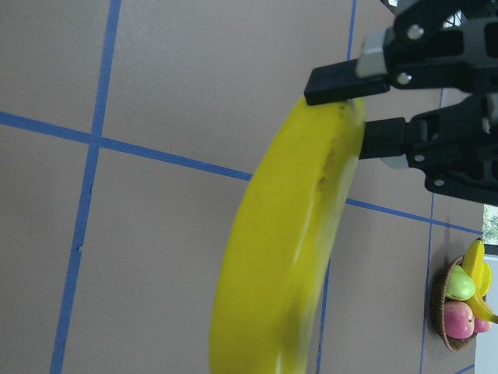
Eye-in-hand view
will need to grip the green pear, how wide is it
Spell it out.

six centimetres

